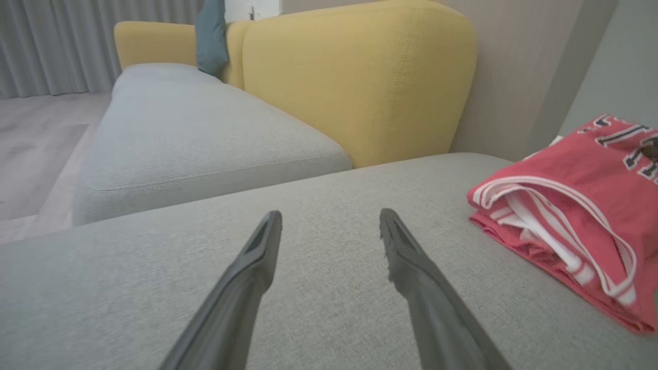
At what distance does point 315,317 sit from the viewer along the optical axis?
0.563 ft

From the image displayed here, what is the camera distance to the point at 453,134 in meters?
0.735

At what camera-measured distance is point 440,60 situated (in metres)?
0.561

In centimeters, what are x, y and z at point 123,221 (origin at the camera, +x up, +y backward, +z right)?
(-2.7, -26.8, -22.5)

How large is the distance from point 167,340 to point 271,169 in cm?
39.1

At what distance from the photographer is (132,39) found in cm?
194.4

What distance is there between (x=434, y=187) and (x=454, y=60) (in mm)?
402

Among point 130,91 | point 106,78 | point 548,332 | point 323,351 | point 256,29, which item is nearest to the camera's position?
point 323,351

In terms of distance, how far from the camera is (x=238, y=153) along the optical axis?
19.96 inches

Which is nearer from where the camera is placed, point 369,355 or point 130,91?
point 369,355

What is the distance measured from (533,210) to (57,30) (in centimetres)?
381.2

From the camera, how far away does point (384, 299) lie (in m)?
0.188

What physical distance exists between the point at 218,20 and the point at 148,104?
39.14 inches

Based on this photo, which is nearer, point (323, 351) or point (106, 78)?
point (323, 351)

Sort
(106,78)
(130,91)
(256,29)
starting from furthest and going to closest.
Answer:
(106,78), (256,29), (130,91)

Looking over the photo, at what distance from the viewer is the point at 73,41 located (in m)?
2.329

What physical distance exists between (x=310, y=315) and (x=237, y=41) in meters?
1.585

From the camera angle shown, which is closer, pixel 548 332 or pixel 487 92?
pixel 548 332

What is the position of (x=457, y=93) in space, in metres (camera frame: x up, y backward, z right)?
(0.268, -0.644, 0.333)

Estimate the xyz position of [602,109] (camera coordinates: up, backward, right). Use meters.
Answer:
(0.239, -0.648, 0.753)

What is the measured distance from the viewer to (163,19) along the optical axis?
2.657 meters

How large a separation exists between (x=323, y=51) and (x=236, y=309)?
0.791m

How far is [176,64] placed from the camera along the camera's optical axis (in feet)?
6.408
